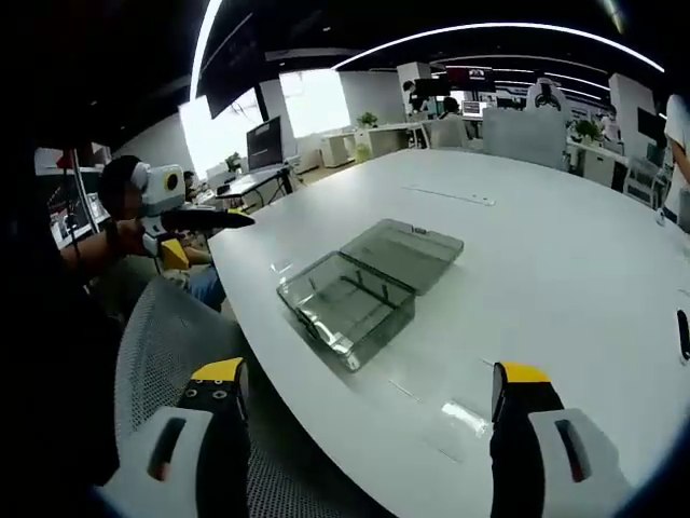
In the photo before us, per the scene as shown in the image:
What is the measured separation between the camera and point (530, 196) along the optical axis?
0.500 meters

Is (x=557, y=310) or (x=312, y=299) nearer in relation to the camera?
(x=557, y=310)

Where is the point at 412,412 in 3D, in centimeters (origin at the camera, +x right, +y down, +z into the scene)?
(4.7, 14.6, 18.5)

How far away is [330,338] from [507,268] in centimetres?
28.9

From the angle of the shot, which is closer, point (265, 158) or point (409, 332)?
point (409, 332)

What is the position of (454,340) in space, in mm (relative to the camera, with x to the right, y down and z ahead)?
(106, 90, 242)

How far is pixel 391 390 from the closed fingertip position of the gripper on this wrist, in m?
0.115

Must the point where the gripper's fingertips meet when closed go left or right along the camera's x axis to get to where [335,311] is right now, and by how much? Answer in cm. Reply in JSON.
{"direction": "left", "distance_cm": 5.2}

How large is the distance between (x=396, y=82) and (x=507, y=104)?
3.128 m

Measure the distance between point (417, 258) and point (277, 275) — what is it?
27.0cm

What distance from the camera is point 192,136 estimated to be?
2698 millimetres

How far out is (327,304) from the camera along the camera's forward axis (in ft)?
1.092

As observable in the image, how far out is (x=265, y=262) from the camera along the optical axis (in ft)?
1.570

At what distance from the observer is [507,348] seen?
212 millimetres

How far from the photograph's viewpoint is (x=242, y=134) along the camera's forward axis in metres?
3.317

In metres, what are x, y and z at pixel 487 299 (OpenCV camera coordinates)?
(0.169, 0.049, 0.277)

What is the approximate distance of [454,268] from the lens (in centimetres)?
34.4

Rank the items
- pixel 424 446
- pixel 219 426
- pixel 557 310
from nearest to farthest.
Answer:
pixel 219 426
pixel 424 446
pixel 557 310

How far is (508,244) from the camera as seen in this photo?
1.181 feet

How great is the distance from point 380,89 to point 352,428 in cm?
664.7

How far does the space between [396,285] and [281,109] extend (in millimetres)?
5046

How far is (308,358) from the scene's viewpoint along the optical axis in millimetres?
262

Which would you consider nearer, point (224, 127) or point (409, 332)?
point (409, 332)

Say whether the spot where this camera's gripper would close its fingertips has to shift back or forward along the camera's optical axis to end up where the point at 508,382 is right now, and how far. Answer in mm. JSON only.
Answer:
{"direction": "back", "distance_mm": 52}

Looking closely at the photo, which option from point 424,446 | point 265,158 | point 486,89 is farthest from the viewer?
point 486,89

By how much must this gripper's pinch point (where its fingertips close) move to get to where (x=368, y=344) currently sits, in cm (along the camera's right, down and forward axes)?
(-0.7, 2.9, 10.0)

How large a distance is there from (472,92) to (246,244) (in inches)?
129.72
